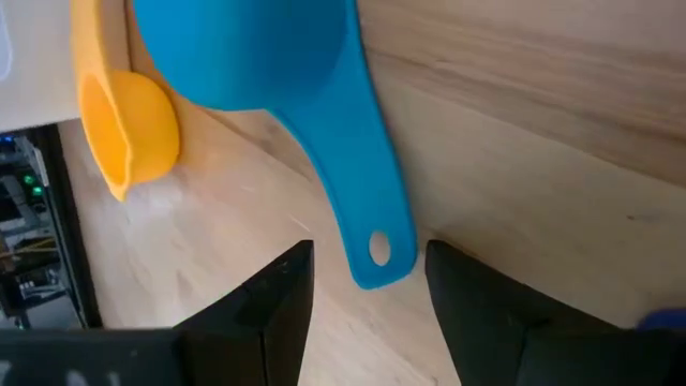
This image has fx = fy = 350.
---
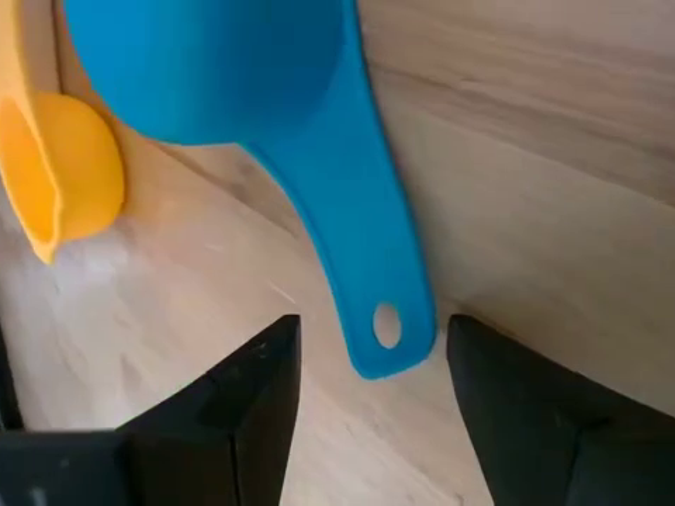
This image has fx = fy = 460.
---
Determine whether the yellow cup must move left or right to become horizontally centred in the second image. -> Right.
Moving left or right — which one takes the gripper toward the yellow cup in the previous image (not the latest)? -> Left.
